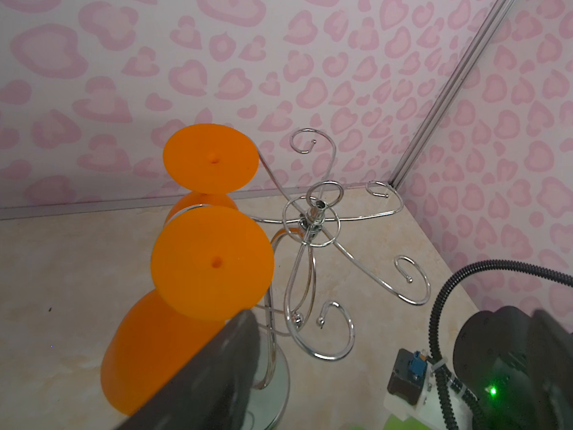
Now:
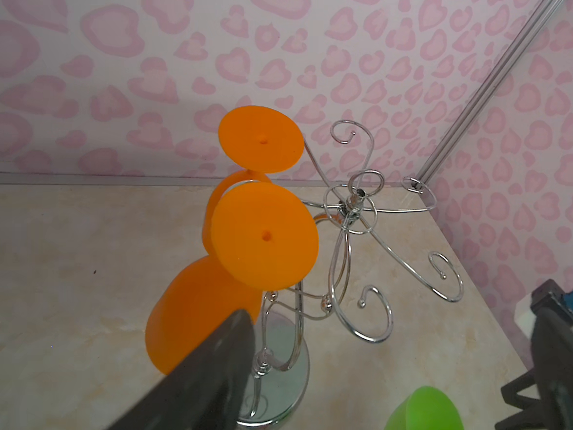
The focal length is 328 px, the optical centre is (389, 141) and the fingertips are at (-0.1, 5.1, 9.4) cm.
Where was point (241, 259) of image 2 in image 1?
[188, 291]
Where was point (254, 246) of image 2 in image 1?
[202, 276]
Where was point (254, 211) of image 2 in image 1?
[202, 238]
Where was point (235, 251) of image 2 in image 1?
[181, 284]
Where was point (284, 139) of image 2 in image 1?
[236, 157]
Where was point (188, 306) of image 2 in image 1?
[143, 341]
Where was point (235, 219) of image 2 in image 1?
[181, 248]
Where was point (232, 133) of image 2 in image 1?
[178, 155]
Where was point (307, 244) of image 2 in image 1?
[262, 266]
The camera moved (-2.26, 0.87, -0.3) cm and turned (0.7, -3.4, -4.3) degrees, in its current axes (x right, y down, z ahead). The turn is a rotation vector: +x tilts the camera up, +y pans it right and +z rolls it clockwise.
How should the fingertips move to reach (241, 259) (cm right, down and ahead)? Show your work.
Match in image 1: (188, 291)
Lens distortion: small
With the camera's turn undone = (188, 291) rotated by (-0.7, 3.4, 4.3) degrees = (203, 276)
Disparity in x = 203 - 241 = -38 px
Pixels from centre = 203 - 389 = -186 px
Depth = (focal length * move right - pixels from centre * move ahead) / disparity = (328 * (-2.26) - (-186) * (-0.3)) / (-38) = (-741.28 - 55.8) / (-38) = -797.08 / (-38) = 21.0 cm
Right of the camera: about -9.5 cm
Down from the camera: about 7.0 cm
From the fingertips = (right, down, depth) - fingertips = (-9.5, 7.0, 21.0) - (-0.1, 5.1, 9.4) = (-9.4, 1.9, 11.6) cm
Between the fingers? no
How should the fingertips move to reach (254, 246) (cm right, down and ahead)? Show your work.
Match in image 1: (202, 276)
Lens distortion: small
With the camera's turn undone = (202, 276) rotated by (-0.7, 3.4, 4.3) degrees = (217, 263)
Disparity in x = 217 - 254 = -37 px
Pixels from centre = 217 - 389 = -172 px
Depth = (focal length * move right - pixels from centre * move ahead) / disparity = (328 * (-2.26) - (-172) * (-0.3)) / (-37) = (-741.28 - 51.6) / (-37) = -792.88 / (-37) = 21.4 cm
Right of the camera: about -8.8 cm
Down from the camera: about 6.4 cm
From the fingertips = (right, down, depth) - fingertips = (-8.8, 6.4, 21.4) - (-0.1, 5.1, 9.4) = (-8.7, 1.3, 12.0) cm
Between the fingers? no
